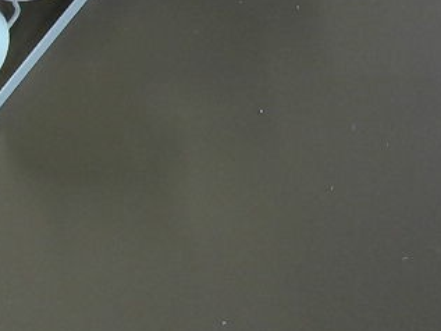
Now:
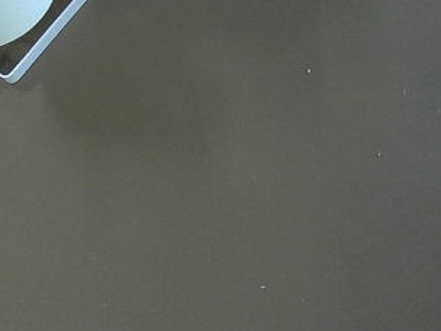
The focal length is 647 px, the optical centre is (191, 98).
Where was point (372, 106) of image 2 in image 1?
[322, 143]
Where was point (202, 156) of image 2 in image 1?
[160, 199]
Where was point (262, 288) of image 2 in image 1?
[222, 326]
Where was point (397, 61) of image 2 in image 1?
[344, 99]
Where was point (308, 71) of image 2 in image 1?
[259, 112]
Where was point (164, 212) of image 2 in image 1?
[126, 255]
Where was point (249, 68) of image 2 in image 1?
[203, 112]
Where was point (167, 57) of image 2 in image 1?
[124, 104]
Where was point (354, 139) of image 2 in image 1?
[306, 176]
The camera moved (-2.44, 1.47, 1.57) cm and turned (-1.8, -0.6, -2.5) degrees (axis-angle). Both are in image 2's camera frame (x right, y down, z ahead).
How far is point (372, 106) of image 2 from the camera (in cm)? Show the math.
In image 1: (322, 143)
Lens distortion: small
With the camera's turn undone = (322, 143) rotated by (1.8, 0.6, 2.5) degrees = (327, 129)
Parallax in x = 327 - 372 = -45 px
Pixels from centre = 327 - 191 = 136 px
Depth = (focal length · move right - pixels from centre · move ahead) / parallax = (647 · (-2.44) - 136 · 1.57) / (-45) = (-1578.68 - 213.52) / (-45) = -1792.2 / (-45) = 39.8 cm
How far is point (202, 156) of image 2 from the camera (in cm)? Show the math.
In image 1: (160, 199)
Lens distortion: small
With the camera's turn undone = (160, 199) rotated by (1.8, 0.6, 2.5) degrees = (163, 177)
Parallax in x = 163 - 202 = -39 px
Pixels from centre = 163 - 191 = -28 px
Depth = (focal length · move right - pixels from centre · move ahead) / parallax = (647 · (-2.44) - (-28) · 1.57) / (-39) = (-1578.68 - (-43.96)) / (-39) = -1534.72 / (-39) = 39.4 cm
